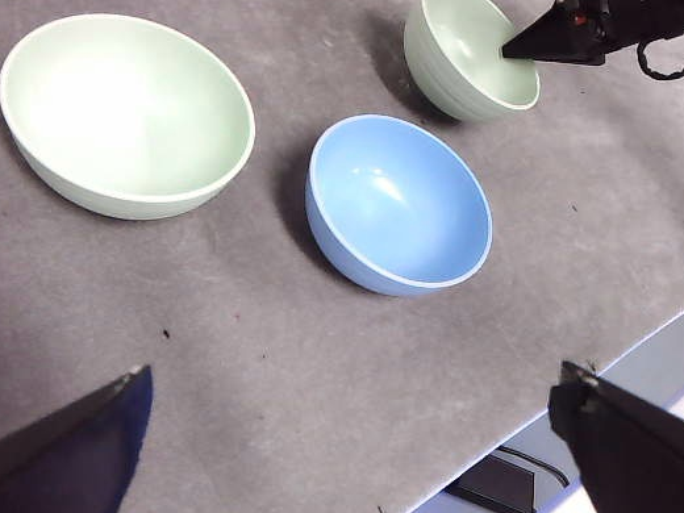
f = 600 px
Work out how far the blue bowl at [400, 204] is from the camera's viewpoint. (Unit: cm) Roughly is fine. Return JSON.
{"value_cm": 45}
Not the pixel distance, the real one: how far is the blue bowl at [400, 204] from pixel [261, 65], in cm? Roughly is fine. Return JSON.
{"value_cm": 16}
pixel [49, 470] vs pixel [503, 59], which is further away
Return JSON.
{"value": "pixel [503, 59]"}
